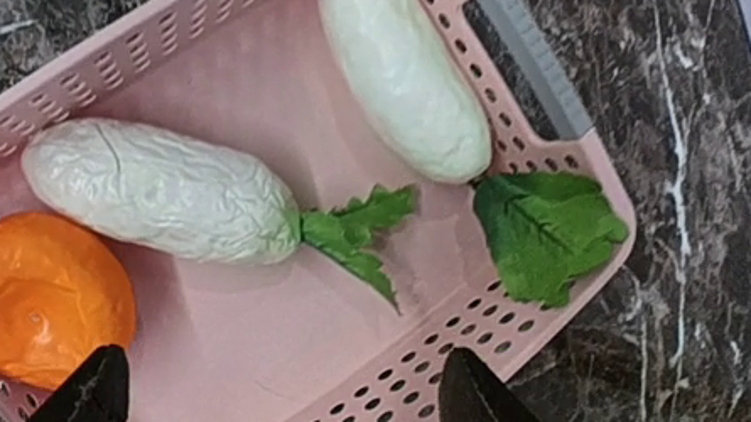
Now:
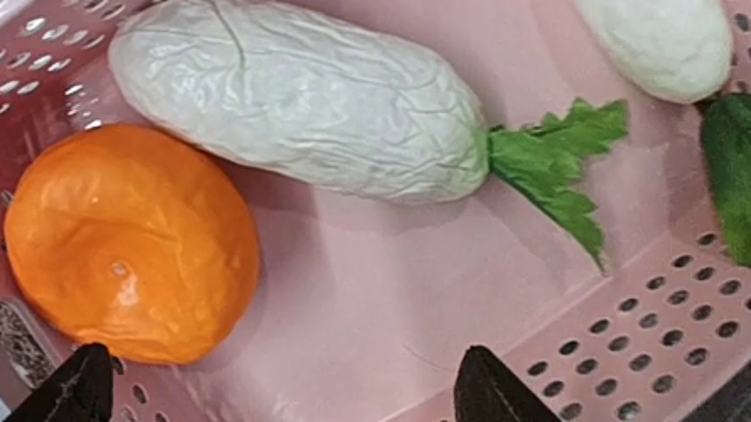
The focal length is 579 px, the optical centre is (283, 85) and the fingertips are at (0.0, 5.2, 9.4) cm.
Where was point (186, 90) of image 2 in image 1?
[80, 187]
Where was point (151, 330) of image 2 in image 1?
[60, 361]
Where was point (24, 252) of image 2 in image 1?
out of view
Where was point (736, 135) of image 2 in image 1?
[503, 204]
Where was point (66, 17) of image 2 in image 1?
out of view
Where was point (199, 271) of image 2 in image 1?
[93, 313]
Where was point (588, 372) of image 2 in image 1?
[398, 389]
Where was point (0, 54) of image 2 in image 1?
out of view
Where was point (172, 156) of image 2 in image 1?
[71, 234]
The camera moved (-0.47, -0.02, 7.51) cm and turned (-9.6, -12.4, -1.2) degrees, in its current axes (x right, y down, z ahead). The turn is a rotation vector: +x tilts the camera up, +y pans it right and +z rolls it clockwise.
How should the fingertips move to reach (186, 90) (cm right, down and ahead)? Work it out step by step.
Match in image 1: (80, 187)
Lens distortion: too large to triangulate
Depth by eye ≈ 16.6 cm
Right of the camera = (x − centre x) × depth ÷ focal length = (186 − 283) × 16.6 ÷ 579 = -2.8 cm
Down from the camera = (y − centre y) × depth ÷ focal length = (90 − 85) × 16.6 ÷ 579 = 0.1 cm
Offset = (right, down, depth) − fingertips = (-2.8, 0.1, 16.6) − (0.0, 5.2, 9.4) = (-2.8, -5.1, 7.2) cm
Between the fingers? no
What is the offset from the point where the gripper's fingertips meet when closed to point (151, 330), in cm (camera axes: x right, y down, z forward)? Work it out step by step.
Match in image 1: (60, 361)
Lens distortion: too large to triangulate
Depth by eye ≈ 16.1 cm
Right of the camera ≈ -4.0 cm
Down from the camera ≈ 7.4 cm
Offset = (right, down, depth) − fingertips = (-4.0, 7.4, 16.1) − (0.0, 5.2, 9.4) = (-4.0, 2.2, 6.7) cm
Between the fingers? no
